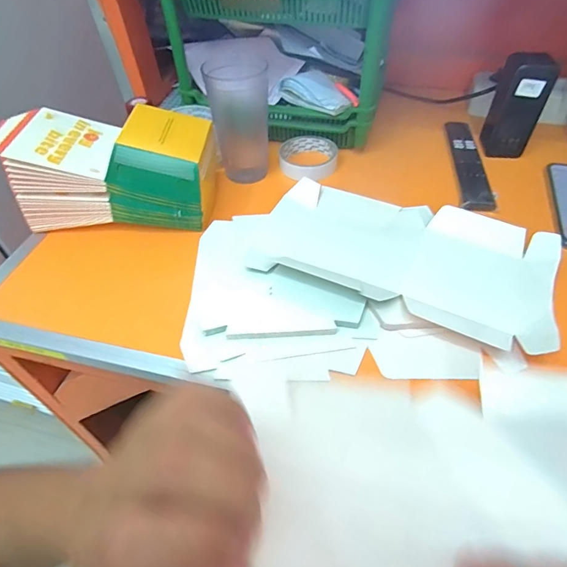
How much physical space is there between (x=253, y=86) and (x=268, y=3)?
0.105 m

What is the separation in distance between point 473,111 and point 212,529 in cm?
74.5

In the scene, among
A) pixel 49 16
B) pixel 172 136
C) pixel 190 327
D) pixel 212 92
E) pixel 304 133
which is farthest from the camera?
pixel 49 16

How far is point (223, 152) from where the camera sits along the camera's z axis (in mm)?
558

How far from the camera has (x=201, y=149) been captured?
0.465 metres

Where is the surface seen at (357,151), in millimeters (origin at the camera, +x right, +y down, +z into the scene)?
(112, -201, 613)

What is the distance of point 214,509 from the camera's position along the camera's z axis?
0.133 meters

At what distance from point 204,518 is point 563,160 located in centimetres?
67.9

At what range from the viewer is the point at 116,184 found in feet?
1.491

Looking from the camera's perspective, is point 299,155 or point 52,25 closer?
point 299,155

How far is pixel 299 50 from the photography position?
578 mm

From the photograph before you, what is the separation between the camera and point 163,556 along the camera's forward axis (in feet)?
0.408

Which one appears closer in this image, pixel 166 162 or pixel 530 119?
pixel 166 162

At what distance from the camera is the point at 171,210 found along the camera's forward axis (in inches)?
18.72

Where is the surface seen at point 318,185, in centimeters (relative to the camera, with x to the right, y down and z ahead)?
(4.5, -12.8, 52.7)

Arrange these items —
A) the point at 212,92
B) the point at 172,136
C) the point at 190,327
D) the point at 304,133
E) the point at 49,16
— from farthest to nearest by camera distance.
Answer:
the point at 49,16 → the point at 304,133 → the point at 212,92 → the point at 172,136 → the point at 190,327

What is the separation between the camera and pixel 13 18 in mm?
1064

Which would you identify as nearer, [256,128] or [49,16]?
[256,128]

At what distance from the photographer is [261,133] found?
1.815ft

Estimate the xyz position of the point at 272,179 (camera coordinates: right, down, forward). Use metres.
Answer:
(-0.016, -0.152, 0.592)

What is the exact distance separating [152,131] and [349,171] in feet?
0.923

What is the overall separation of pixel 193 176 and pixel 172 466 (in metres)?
0.366

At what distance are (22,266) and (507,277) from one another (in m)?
0.537
